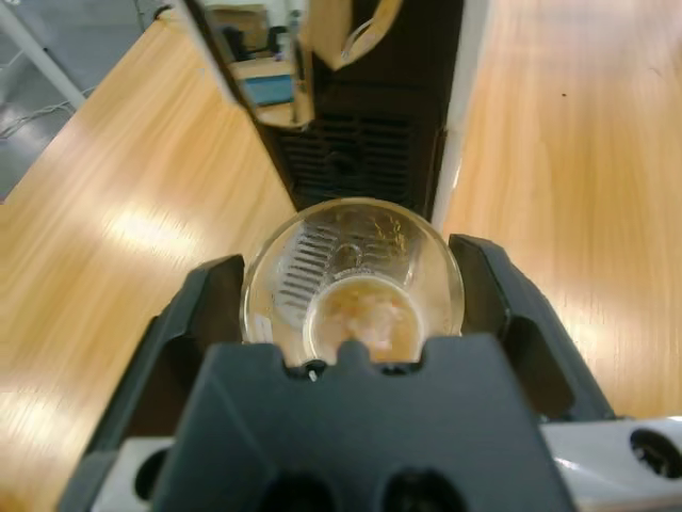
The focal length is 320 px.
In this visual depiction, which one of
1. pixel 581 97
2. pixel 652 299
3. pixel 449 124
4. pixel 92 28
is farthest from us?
pixel 92 28

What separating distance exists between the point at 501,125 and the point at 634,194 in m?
0.110

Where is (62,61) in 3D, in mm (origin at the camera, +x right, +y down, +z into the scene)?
(-1810, -1363, 1922)

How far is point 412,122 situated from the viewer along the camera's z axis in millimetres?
123

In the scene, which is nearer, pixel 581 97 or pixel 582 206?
pixel 582 206

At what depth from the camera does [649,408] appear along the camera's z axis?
0.551 feet

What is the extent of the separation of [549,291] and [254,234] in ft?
0.698

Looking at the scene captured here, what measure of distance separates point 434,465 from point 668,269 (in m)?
0.250

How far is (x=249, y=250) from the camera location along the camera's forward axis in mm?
244

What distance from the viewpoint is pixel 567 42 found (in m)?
0.296

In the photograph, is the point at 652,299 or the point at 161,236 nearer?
the point at 652,299

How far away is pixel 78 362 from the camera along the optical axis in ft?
0.733

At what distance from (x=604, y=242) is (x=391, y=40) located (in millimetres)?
201

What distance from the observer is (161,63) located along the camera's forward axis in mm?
367

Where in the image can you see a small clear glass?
[352, 280]

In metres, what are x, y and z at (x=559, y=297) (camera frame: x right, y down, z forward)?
(0.134, 0.013, 0.200)

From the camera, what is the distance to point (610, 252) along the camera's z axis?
20.7 centimetres

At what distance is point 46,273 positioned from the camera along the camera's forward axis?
261mm
